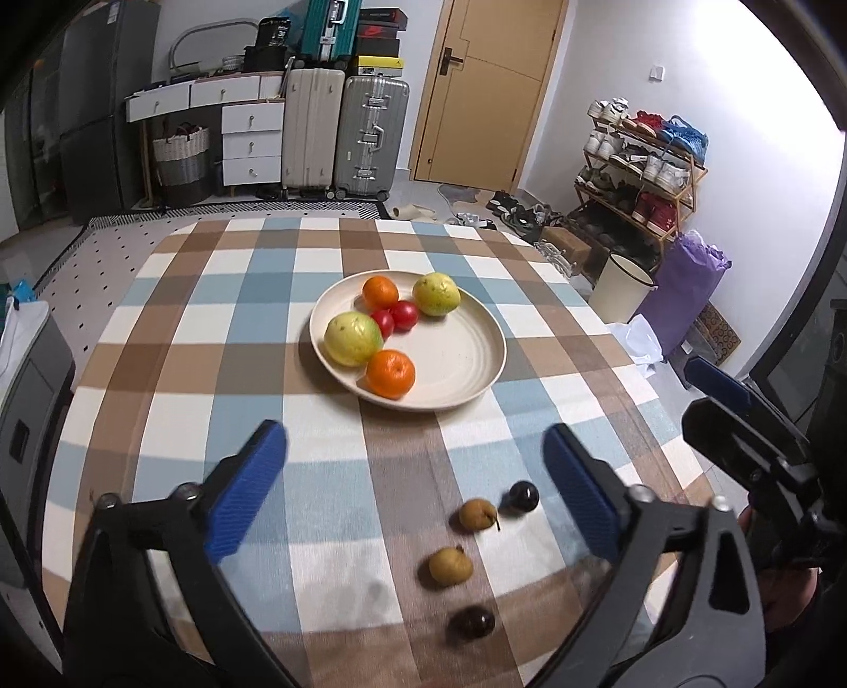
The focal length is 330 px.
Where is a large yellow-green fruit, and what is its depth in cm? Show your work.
Location: (354, 337)
Edge pixels: (332, 357), (372, 319)
Span in pixels = sqrt((372 - 332)^2 + (357 - 319)^2) = 55 px
Real span: about 4.8 cm
Depth = focal length * real span / span in pixels = 330 * 4.8 / 55 = 28.8 cm
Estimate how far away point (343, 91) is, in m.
1.344
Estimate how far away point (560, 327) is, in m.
0.420
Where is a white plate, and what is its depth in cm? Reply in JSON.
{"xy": [457, 352], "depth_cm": 33.6}
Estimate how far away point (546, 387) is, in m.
0.329
